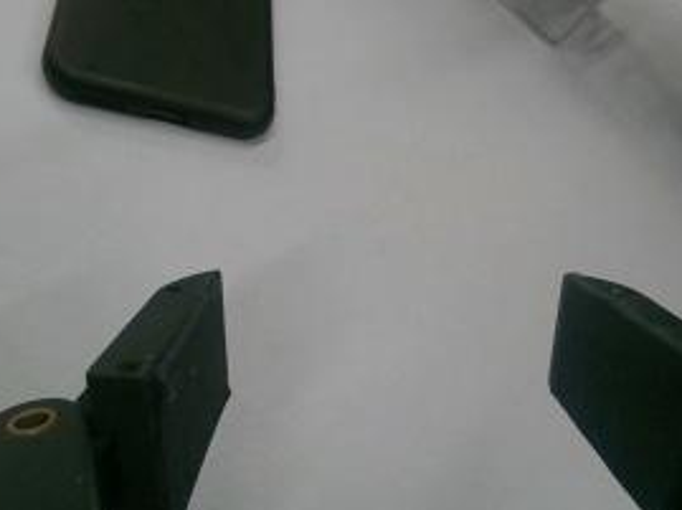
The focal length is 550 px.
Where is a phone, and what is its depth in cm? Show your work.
Pixel: (166, 59)
Edges: (44, 69), (272, 69)
Span in pixels = 272 − 44 = 228 px
Real span ≈ 7.9 cm
Distance = focal length × real span / span in pixels = 550 × 7.9 / 228 = 19.1 cm
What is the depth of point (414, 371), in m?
0.187
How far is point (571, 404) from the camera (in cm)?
10.0
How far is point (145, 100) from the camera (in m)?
0.183
